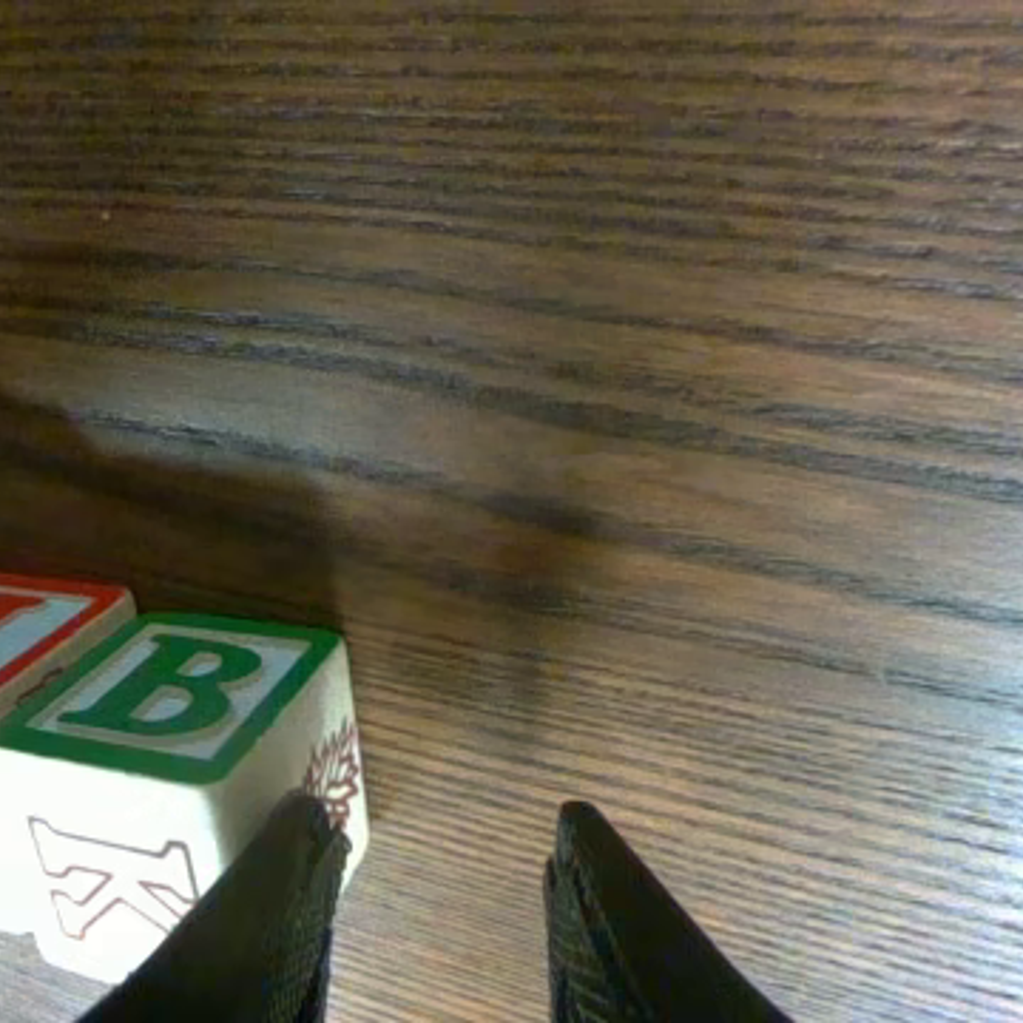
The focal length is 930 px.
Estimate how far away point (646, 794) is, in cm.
10.5
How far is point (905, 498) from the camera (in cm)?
8.4
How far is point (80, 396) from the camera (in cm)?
11.1
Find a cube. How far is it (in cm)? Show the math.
Pixel: (194, 723)
Opposite edges: (24, 843), (351, 703)
Apparent size = √((351 - 24)² + (843 - 703)²) = 356 px
Actual size ≈ 3.8 cm
Distance = focal length · actual size / apparent size = 930 · 3.8 / 356 = 9.9 cm
